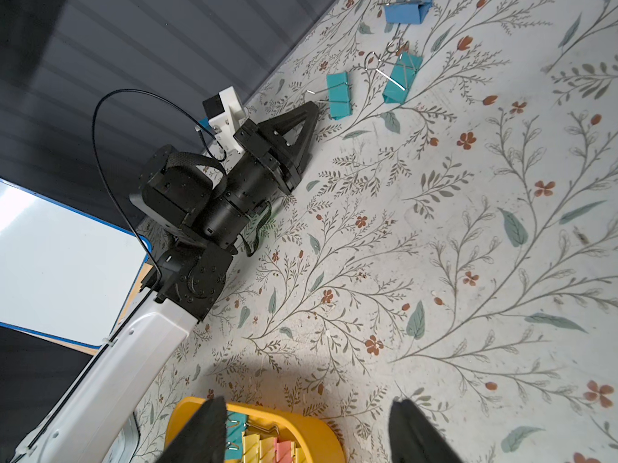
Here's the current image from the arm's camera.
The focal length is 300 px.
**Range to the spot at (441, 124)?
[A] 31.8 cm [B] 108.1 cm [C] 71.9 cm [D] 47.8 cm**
A

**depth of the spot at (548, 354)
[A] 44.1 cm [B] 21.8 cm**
B

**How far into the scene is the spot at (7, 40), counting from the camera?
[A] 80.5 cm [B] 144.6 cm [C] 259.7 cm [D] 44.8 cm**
D

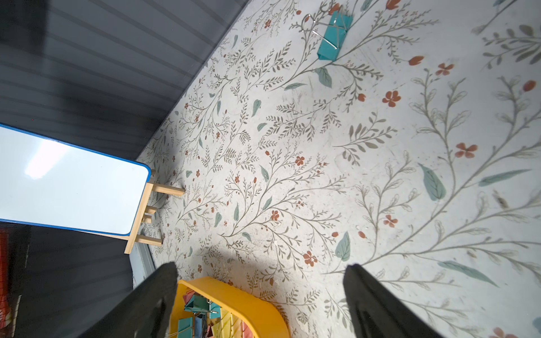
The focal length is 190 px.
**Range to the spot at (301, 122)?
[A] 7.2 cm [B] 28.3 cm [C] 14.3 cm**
B

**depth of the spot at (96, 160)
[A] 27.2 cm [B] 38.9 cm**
B

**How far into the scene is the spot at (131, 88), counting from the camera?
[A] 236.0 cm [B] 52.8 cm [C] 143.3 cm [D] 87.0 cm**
B

